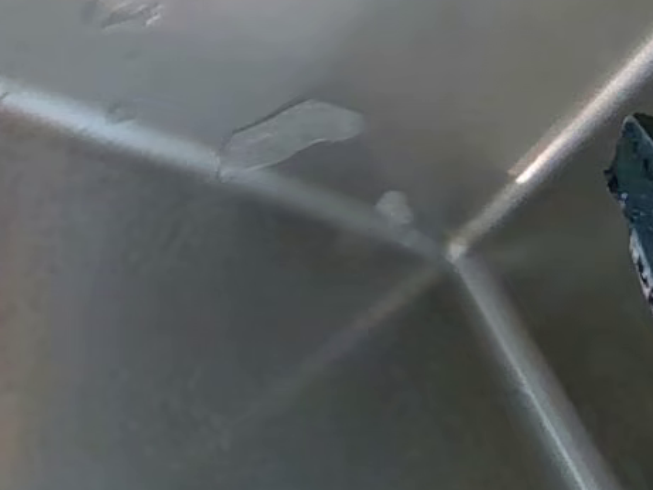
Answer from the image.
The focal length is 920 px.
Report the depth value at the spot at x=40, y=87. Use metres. 0.328 metres
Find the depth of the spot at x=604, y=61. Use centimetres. 44.0 centimetres
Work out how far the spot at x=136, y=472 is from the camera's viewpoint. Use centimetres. 26.9 centimetres
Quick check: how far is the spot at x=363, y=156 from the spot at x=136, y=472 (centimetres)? 19.6 centimetres
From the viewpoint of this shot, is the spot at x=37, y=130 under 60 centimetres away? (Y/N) Y
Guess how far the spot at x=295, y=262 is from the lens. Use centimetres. 38.8 centimetres
